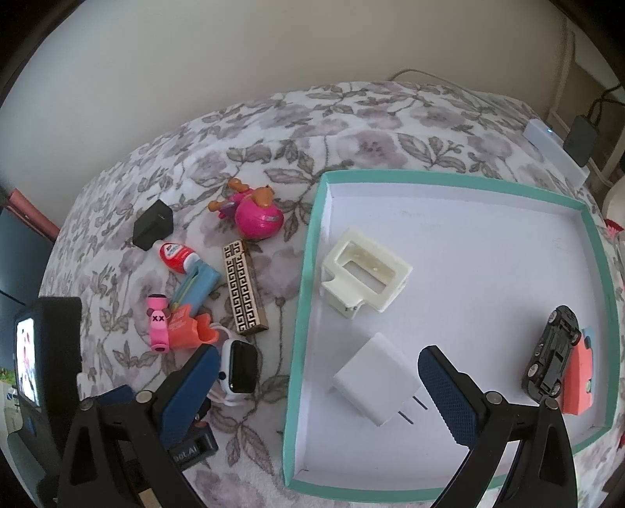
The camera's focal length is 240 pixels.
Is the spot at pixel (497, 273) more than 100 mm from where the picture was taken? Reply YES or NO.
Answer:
YES
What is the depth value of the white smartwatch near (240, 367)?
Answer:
Roughly 150 mm
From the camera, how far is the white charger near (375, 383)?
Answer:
Roughly 121 mm
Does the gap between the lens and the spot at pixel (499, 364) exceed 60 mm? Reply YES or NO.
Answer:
YES
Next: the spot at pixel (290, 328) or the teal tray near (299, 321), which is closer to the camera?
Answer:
The teal tray near (299, 321)
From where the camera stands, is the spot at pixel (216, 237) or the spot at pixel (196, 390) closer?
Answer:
The spot at pixel (196, 390)
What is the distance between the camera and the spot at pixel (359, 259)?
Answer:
Roughly 168 mm
